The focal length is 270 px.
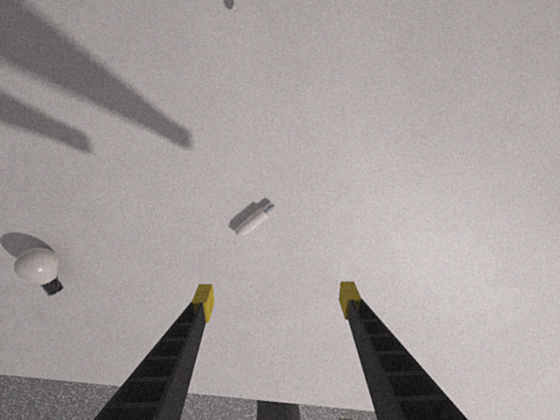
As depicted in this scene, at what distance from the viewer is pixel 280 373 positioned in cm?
33.6

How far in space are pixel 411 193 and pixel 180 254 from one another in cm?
23.9

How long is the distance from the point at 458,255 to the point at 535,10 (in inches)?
8.92

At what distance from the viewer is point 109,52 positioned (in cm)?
21.3

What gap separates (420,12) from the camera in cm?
21.7

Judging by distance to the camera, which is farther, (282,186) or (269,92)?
(282,186)

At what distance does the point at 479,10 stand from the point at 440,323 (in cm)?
31.9

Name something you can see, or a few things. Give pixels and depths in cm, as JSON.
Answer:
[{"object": "bulb", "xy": [39, 269], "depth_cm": 24.1}, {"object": "plug", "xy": [254, 220], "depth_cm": 25.5}]

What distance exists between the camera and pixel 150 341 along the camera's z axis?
308 mm

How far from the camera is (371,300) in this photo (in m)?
0.308

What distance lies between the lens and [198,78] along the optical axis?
22.2 cm

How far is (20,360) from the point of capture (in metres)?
0.305

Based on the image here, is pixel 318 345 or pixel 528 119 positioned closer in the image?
pixel 528 119

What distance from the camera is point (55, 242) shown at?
0.261 m

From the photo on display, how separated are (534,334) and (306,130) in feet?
1.277

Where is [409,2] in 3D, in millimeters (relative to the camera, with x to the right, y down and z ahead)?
(103, -165, 214)

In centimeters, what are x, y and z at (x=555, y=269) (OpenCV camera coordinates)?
(31.6, 6.8, 31.0)

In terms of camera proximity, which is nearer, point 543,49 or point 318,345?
point 543,49
